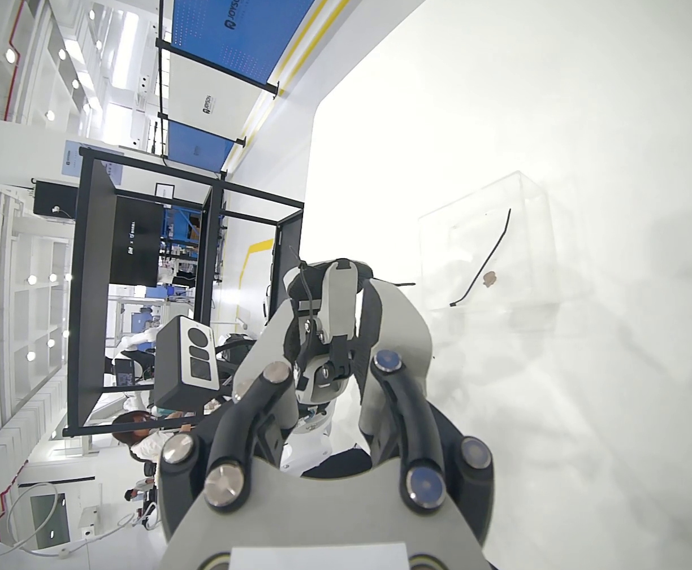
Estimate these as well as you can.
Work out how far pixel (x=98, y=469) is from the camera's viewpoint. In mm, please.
2989 millimeters
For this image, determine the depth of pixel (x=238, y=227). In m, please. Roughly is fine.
3.82 meters
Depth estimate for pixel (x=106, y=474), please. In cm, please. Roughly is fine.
300 centimeters
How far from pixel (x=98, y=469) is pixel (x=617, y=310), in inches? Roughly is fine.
190 inches
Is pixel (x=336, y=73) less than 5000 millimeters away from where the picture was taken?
Yes
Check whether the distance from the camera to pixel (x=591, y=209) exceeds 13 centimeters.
Yes
